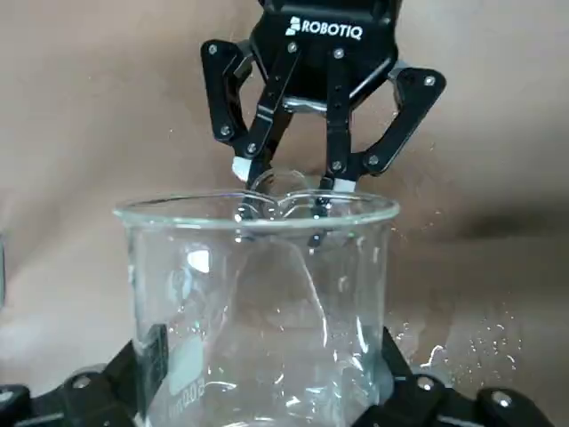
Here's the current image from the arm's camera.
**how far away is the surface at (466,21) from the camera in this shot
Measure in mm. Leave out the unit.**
336

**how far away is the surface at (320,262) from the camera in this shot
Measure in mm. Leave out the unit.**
249

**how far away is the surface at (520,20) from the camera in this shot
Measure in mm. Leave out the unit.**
329

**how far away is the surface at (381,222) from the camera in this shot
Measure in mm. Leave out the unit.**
309

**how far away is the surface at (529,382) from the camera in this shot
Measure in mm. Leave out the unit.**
308

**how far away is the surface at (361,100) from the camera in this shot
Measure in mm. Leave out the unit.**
189

